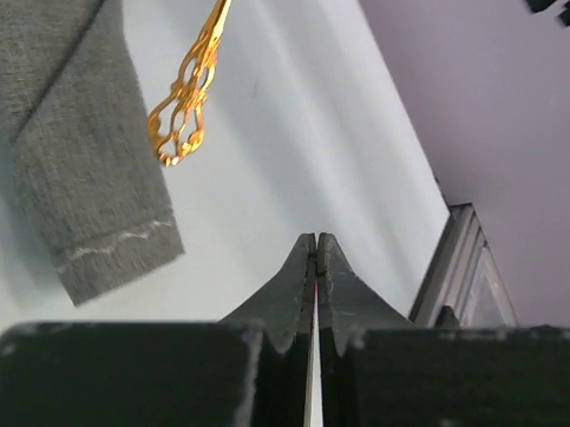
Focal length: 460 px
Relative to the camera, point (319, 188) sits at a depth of 42.8 centimeters.
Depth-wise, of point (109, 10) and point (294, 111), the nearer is point (109, 10).
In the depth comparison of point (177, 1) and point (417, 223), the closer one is point (177, 1).
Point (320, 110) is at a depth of 44.9 centimeters.
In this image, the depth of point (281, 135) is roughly 39.9 centimeters.
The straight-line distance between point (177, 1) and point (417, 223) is 37.8 centimeters.
